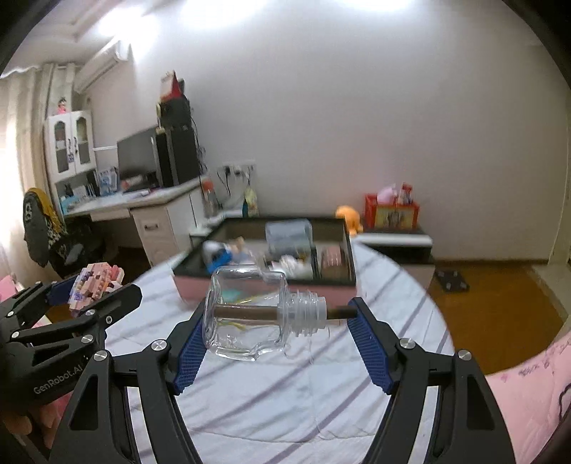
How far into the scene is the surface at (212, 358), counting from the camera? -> 0.24 m.
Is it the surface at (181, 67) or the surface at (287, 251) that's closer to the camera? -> The surface at (287, 251).
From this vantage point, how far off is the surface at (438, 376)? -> 0.05 m.
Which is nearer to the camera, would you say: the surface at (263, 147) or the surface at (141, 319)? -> The surface at (141, 319).
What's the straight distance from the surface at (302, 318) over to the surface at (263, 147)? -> 1.43 m.
